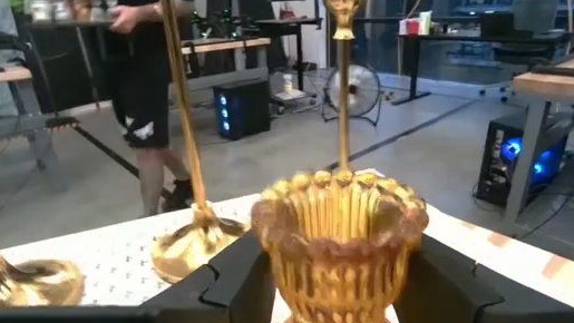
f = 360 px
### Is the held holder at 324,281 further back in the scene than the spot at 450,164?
No.

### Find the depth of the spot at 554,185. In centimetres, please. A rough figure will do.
I'd estimate 193cm.

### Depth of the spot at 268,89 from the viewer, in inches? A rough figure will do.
That's 137in.

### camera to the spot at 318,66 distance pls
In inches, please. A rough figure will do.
Roughly 202in.

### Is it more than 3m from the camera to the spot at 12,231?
No.

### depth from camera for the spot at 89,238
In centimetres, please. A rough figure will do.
About 23cm.

